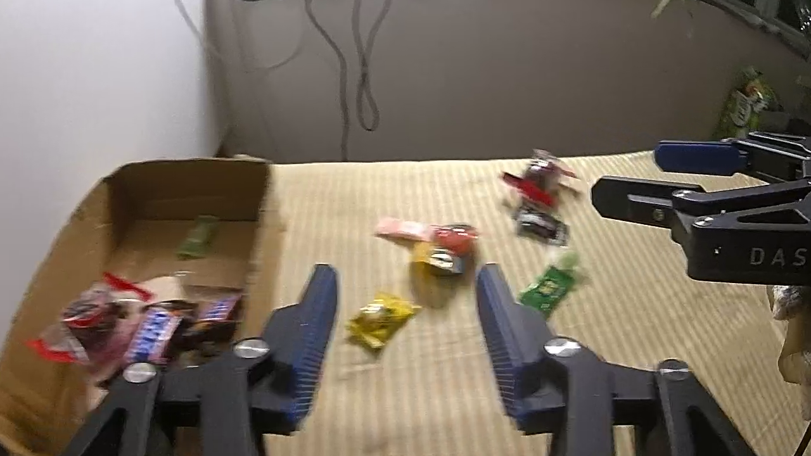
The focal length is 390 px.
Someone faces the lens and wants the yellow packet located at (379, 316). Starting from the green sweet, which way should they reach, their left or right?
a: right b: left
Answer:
b: left
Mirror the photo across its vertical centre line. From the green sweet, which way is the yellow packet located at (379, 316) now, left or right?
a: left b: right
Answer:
a: left
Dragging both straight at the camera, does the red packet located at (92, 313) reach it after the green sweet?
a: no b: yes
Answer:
a: no
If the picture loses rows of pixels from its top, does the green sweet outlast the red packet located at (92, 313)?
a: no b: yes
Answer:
a: no
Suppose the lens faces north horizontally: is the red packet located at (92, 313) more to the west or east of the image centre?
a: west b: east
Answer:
a: west
